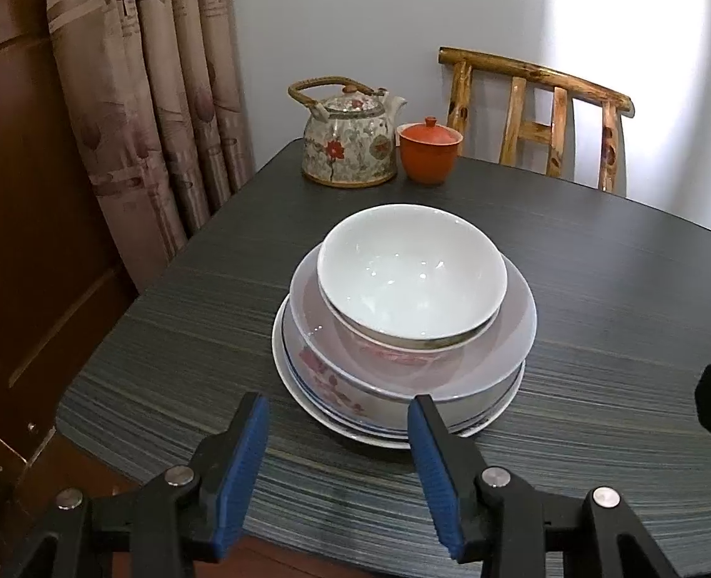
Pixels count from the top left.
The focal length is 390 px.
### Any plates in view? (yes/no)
yes

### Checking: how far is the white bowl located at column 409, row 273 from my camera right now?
0.238 meters

